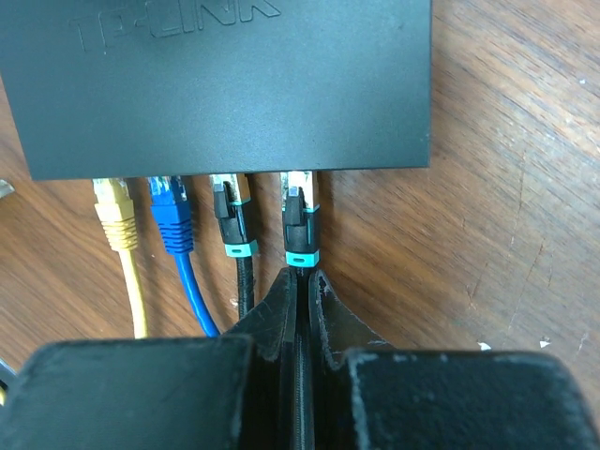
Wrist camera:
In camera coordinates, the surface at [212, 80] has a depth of 113 millimeters.
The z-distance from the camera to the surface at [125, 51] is 116 millimeters.
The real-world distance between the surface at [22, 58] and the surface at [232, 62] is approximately 76 millimeters.
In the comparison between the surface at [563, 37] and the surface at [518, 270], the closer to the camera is the surface at [563, 37].
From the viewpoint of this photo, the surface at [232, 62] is 110 millimeters away.
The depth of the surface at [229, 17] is 106 millimeters.
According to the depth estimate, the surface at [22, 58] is 124 millimeters from the camera.
